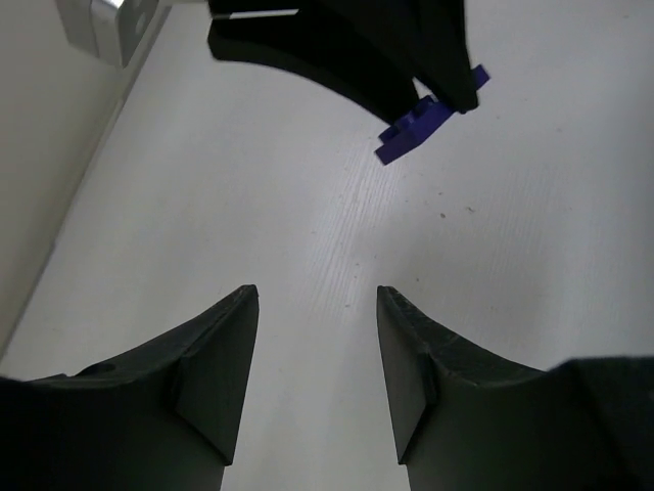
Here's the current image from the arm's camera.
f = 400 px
Tell me the distance from the viewpoint to point (365, 264).
Answer:
Around 410 mm
Tell me the distance from the viewpoint to the purple-blue brick at (430, 127).
Answer:
Around 182 mm
Tell me the distance from the viewpoint to point (181, 121).
Answer:
Around 545 mm
Tell me the distance from the viewpoint to point (427, 124).
Answer:
Around 181 mm
